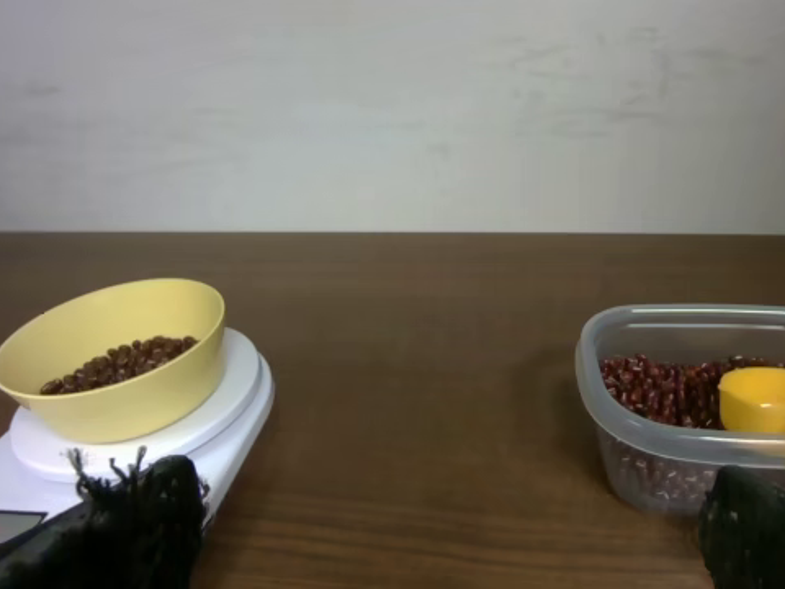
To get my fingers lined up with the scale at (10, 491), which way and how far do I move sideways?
24.4 cm left
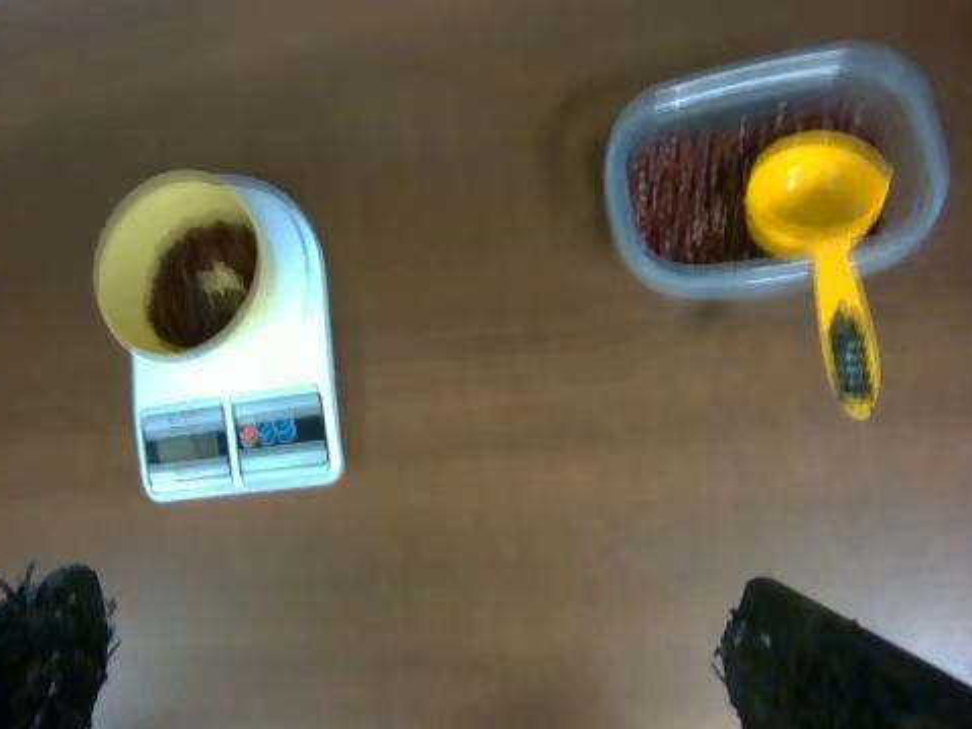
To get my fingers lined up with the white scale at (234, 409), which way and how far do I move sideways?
13.6 cm left
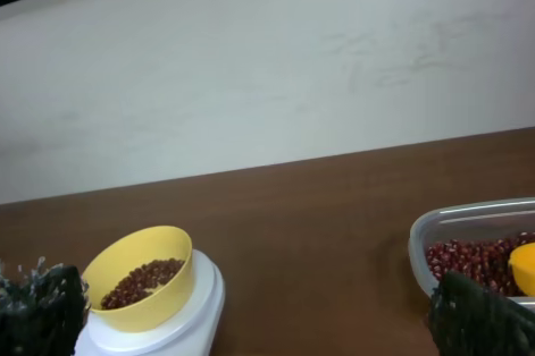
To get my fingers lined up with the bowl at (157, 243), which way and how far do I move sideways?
12.3 cm left
